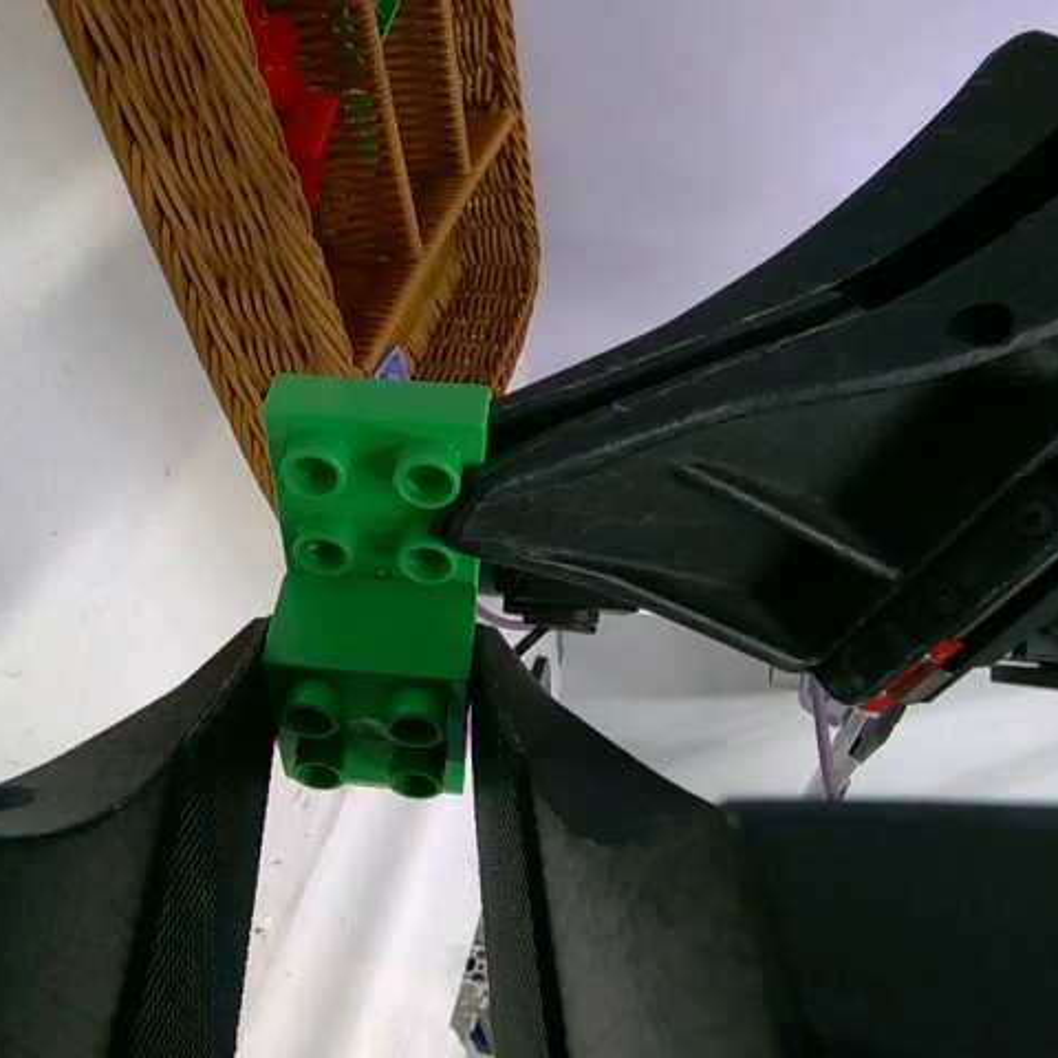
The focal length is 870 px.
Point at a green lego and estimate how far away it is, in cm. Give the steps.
Pixel: (369, 651)
Endpoints: (284, 581), (476, 593)
Apparent size = √((476 - 284)² + (593 - 581)²) = 192 px
Actual size ≈ 3.0 cm
Distance from the camera = focal length × actual size / apparent size = 870 × 3.0 / 192 = 13.6 cm
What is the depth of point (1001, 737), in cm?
106.5
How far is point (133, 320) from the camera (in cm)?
29.9
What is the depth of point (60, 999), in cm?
6.2
